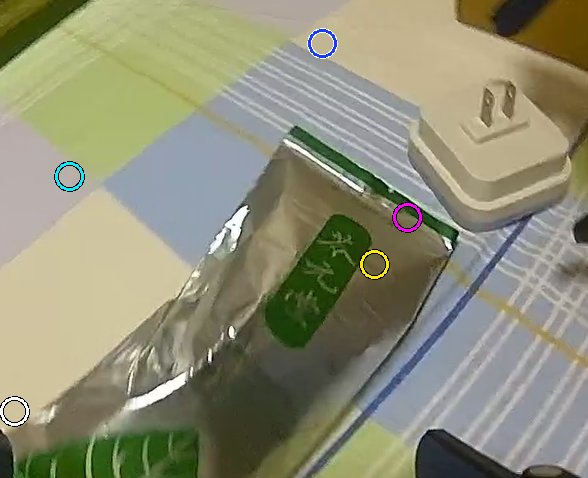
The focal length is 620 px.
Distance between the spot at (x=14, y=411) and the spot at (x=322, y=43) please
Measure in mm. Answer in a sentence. The distance from the spot at (x=14, y=411) to the spot at (x=322, y=43) is 260 millimetres.
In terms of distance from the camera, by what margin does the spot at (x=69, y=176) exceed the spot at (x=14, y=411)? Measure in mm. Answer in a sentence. The camera's distance to the spot at (x=69, y=176) is greater than its distance to the spot at (x=14, y=411) by 80 millimetres.
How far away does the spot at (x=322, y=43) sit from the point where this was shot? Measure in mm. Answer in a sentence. The estimated depth of the spot at (x=322, y=43) from the camera is 354 millimetres.
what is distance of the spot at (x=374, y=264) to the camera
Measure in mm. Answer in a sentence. The picture puts the spot at (x=374, y=264) at a depth of 217 millimetres.
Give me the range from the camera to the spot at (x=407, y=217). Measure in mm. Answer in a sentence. As far as I can tell, the spot at (x=407, y=217) is 238 millimetres from the camera.
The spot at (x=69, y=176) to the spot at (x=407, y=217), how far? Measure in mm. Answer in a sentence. Between the spot at (x=69, y=176) and the spot at (x=407, y=217), the distance is 176 millimetres.
